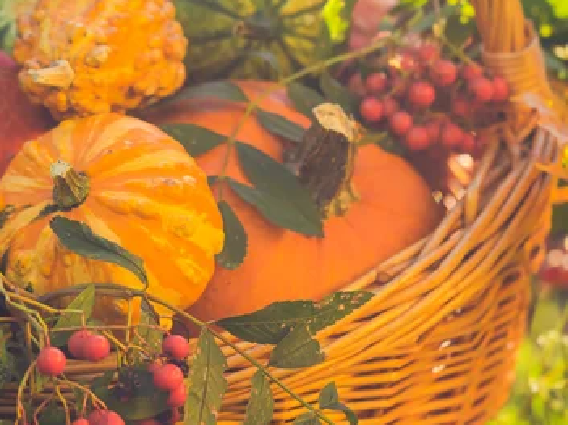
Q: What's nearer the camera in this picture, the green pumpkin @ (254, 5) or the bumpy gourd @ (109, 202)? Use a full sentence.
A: Of the green pumpkin @ (254, 5) and the bumpy gourd @ (109, 202), the camera is closer to the bumpy gourd.
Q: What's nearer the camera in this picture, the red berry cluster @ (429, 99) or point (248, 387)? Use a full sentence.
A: Of the red berry cluster @ (429, 99) and point (248, 387), the camera is closer to point (248, 387).
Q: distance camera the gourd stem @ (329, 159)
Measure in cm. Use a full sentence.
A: The gourd stem @ (329, 159) has a depth from the camera of 76.8 cm.
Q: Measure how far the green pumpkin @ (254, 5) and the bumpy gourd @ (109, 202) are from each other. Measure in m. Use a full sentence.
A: The Euclidean distance from the green pumpkin @ (254, 5) to the bumpy gourd @ (109, 202) measures 0.230 m.
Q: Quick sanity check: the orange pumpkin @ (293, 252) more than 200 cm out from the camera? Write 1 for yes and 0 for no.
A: 0
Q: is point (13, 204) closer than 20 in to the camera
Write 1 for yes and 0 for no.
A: 0
